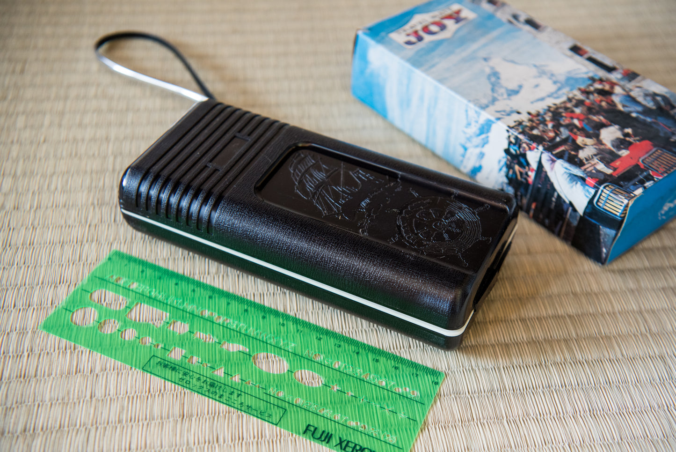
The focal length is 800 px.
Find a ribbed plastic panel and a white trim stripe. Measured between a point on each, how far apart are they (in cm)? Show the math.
Ribbed plastic panel: at (203, 164), depth ≈ 37.3 cm
White trim stripe: at (309, 281), depth ≈ 35.2 cm
Gap in the image plane ≈ 7.3 cm
Depth gap = 37.3 − 35.2 = 2.1 cm
Distance = √(gap in the image plane² + depth gap²) = √(7.3² + 2.1²) = 7.6 cm
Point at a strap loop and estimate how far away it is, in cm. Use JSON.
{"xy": [147, 77], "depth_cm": 47.8}
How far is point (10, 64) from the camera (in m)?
0.493
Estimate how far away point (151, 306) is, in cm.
37.1
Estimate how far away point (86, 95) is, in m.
0.478
